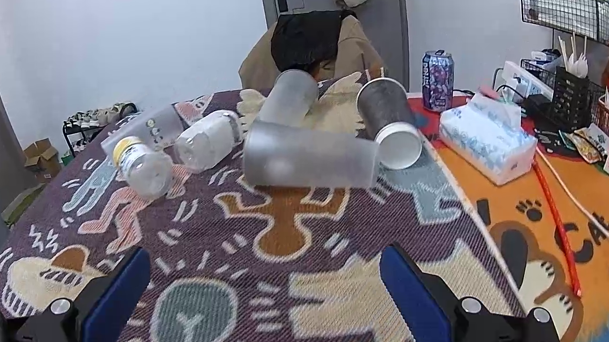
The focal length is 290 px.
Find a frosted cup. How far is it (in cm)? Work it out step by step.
Position in the image: (281, 155)
Opposite edges: (244, 151), (377, 160)
Span in the image = √((377 − 244)² + (160 − 151)²) = 133 px
Real span ≈ 15.2 cm
Depth = focal length × real span ÷ span in the image = 290 × 15.2 ÷ 133 = 33.1 cm
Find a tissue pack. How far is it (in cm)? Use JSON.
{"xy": [483, 131], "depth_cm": 30.3}
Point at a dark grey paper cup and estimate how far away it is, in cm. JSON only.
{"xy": [383, 108], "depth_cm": 36.6}
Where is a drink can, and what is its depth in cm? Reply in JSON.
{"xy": [436, 63], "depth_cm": 43.8}
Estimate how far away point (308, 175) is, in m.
0.337
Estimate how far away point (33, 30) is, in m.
1.647
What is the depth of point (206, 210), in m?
0.351
